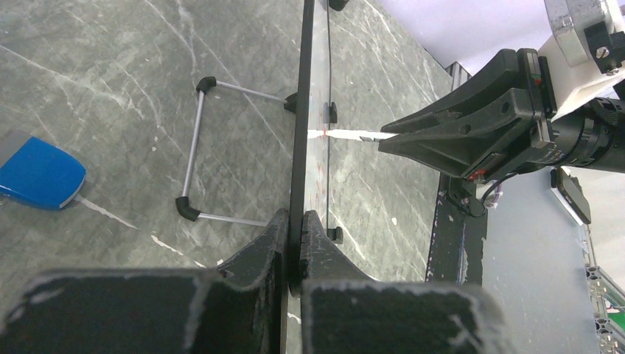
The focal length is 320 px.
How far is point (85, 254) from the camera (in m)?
0.235
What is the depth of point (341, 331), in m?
0.031
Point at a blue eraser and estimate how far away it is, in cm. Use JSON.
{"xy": [37, 175], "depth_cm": 22.0}
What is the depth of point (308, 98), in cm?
15.1
